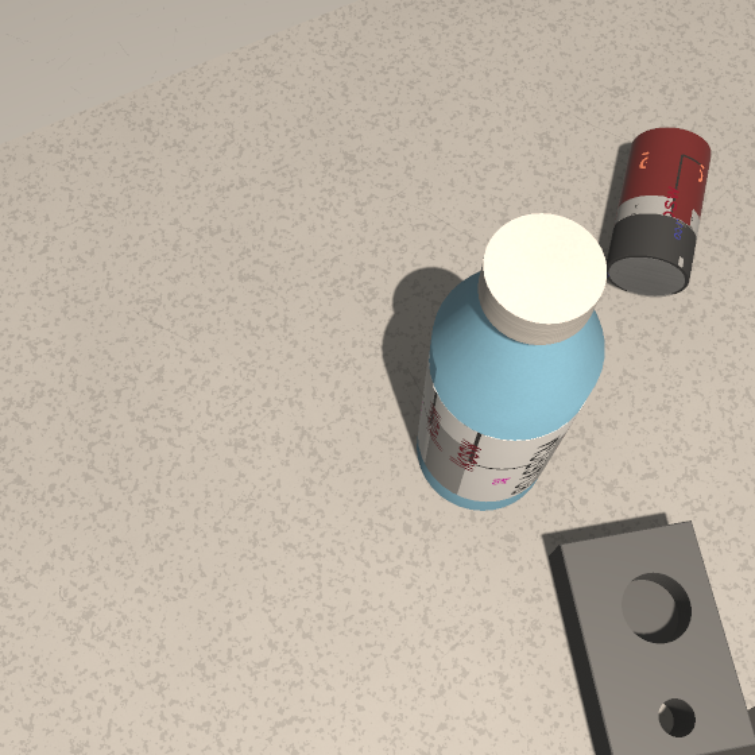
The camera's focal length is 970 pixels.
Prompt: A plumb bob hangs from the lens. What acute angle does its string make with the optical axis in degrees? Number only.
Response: 21

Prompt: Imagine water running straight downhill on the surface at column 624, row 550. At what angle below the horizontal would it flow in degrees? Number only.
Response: 0

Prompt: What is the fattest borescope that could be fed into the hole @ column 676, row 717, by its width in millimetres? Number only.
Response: 12

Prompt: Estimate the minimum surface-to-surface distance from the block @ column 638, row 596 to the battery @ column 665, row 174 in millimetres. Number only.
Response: 97

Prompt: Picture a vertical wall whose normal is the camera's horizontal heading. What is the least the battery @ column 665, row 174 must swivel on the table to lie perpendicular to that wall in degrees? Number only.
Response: 15

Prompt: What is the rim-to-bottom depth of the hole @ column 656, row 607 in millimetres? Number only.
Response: 16

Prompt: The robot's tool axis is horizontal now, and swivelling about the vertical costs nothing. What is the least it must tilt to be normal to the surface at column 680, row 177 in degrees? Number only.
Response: 80

